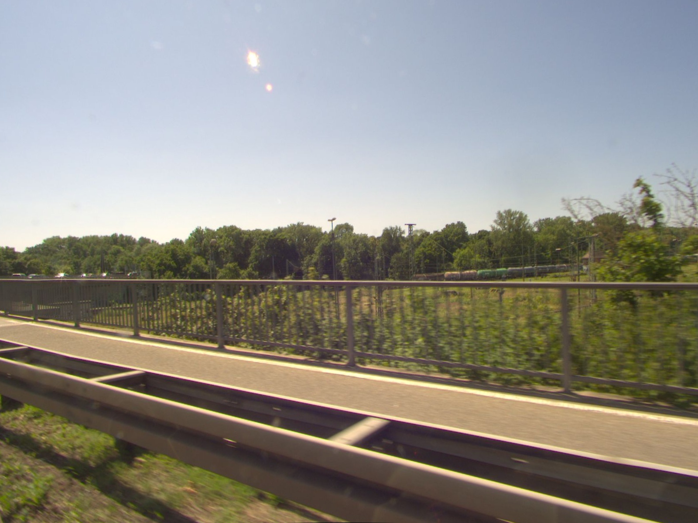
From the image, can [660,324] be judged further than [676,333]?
Yes

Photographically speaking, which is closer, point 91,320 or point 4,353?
point 4,353

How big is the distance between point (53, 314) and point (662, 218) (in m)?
13.2

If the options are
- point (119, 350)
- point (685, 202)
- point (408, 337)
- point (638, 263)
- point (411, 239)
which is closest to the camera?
point (408, 337)

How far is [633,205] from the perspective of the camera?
792 centimetres

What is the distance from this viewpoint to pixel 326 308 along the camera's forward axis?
6407mm

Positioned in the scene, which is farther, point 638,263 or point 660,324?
point 638,263

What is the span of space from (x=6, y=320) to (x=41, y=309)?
4.41ft

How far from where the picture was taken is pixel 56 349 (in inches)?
270

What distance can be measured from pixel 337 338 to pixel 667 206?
7.13 m

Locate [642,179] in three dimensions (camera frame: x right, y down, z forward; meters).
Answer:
(5.97, -1.61, 8.90)

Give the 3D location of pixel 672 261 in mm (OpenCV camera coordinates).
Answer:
(6950, 1, 9384)

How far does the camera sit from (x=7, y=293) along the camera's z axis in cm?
1187

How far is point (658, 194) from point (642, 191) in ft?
1.15

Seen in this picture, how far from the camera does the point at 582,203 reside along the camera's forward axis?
890 centimetres

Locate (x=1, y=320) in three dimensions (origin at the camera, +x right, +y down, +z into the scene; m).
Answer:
(-8.78, 1.44, 10.60)

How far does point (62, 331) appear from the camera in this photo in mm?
8403

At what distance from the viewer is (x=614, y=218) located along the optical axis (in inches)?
311

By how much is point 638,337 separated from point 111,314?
844 centimetres

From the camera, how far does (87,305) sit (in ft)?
28.5

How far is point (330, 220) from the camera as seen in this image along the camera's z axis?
35166 mm

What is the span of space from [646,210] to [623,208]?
1.25 meters

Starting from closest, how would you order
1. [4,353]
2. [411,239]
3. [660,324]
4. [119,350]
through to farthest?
1. [4,353]
2. [660,324]
3. [119,350]
4. [411,239]
